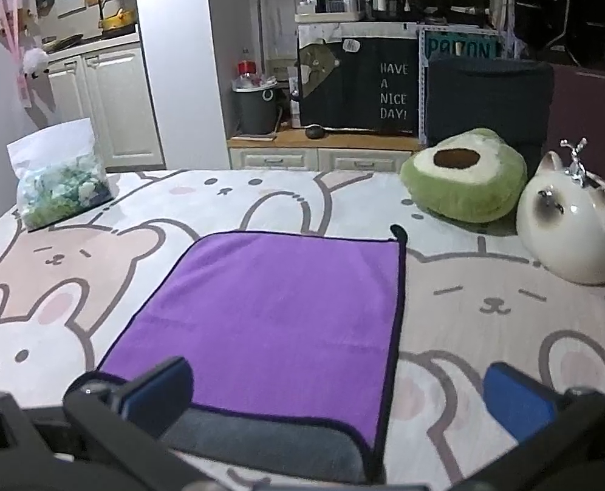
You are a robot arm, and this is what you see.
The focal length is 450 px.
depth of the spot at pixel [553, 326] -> The depth is 418 mm.
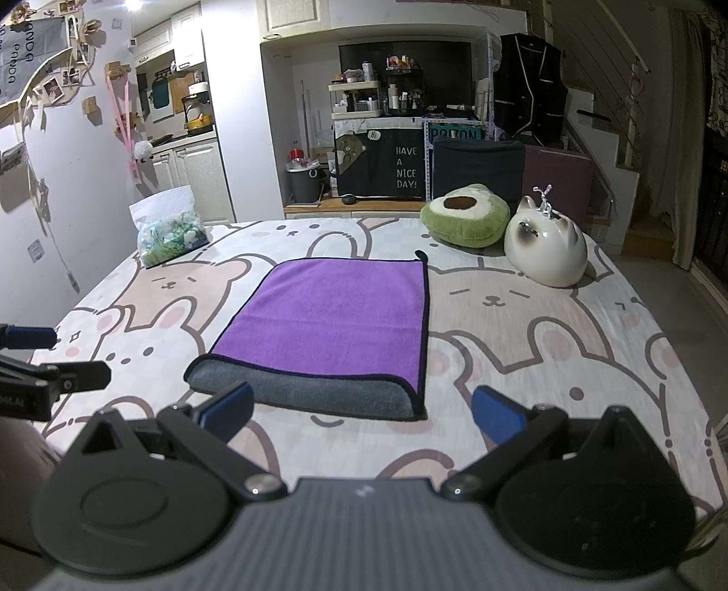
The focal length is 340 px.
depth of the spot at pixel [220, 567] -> The depth is 35 mm.
